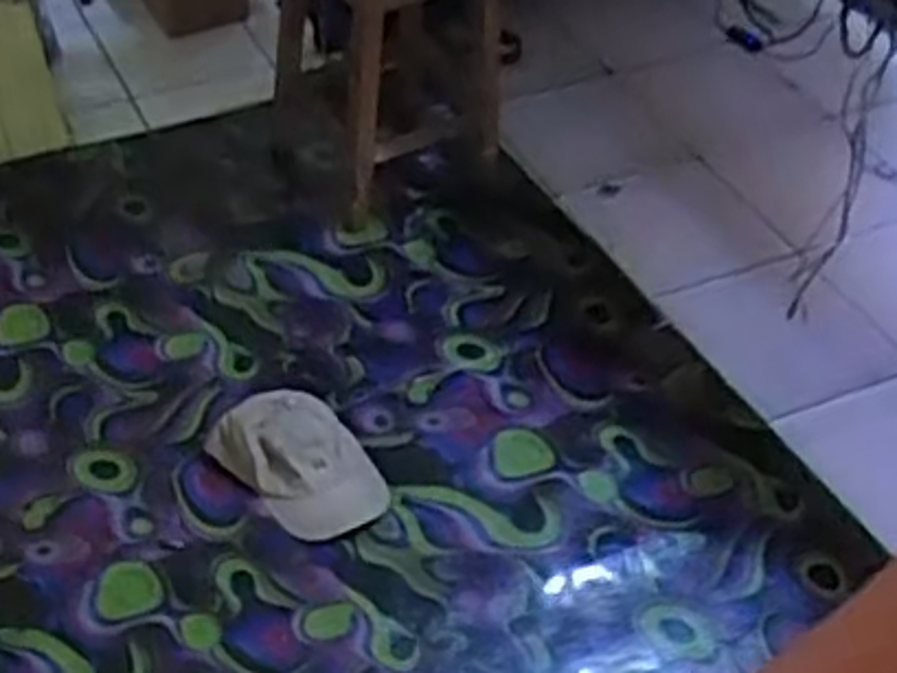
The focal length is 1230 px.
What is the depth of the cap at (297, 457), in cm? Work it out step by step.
Endpoints: (240, 402), (366, 526)
True size ≈ 25.0 cm
Size in pixels = sqrt((366 - 240)^2 + (526 - 402)^2) = 177 px
Distance = focal length * true size / size in pixels = 1230 * 25.0 / 177 = 173.7 cm
